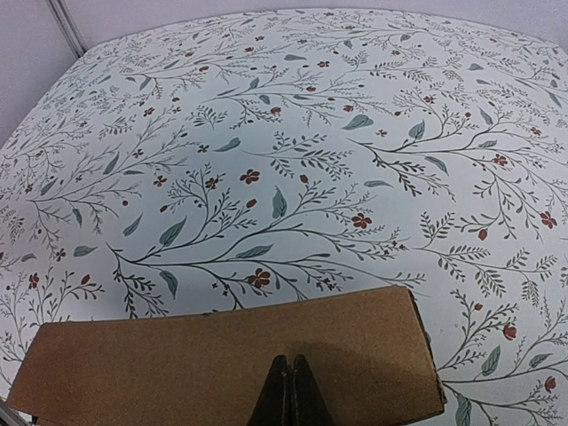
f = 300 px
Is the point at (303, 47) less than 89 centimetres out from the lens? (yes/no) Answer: yes
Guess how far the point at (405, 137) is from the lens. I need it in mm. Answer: 271 millimetres
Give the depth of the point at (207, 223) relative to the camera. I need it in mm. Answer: 246 millimetres
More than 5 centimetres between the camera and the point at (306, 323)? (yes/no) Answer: yes
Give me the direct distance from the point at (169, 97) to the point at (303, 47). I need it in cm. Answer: 20.3 centimetres
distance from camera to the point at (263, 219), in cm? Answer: 24.1 centimetres
